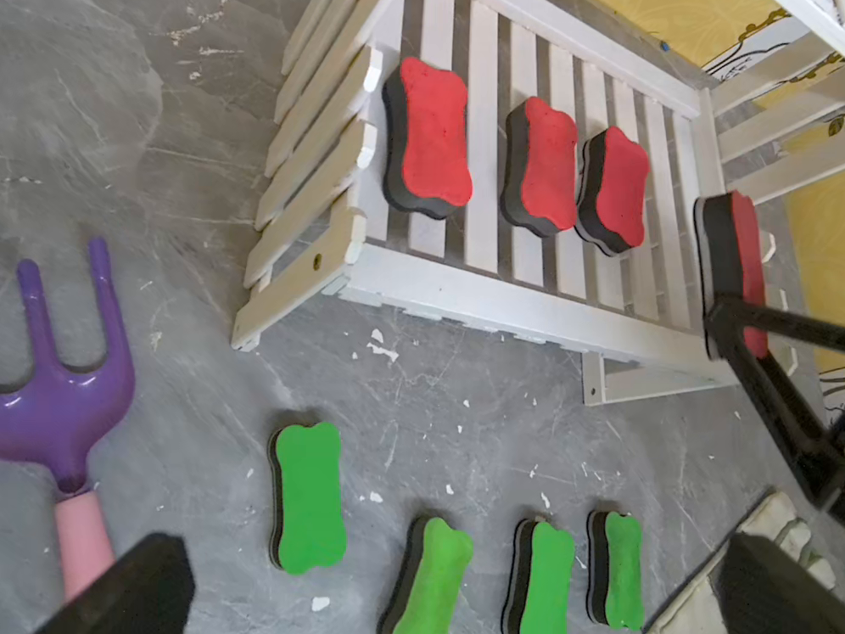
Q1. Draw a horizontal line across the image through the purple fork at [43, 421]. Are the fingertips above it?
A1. No.

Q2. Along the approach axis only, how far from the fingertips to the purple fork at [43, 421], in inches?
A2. Approximately 5.7 in.

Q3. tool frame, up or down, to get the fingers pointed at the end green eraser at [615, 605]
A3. Down.

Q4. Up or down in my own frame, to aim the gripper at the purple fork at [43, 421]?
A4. Down.

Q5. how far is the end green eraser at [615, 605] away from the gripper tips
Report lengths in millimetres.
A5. Approximately 383 mm.

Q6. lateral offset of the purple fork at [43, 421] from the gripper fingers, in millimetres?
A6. 193 mm to the left.

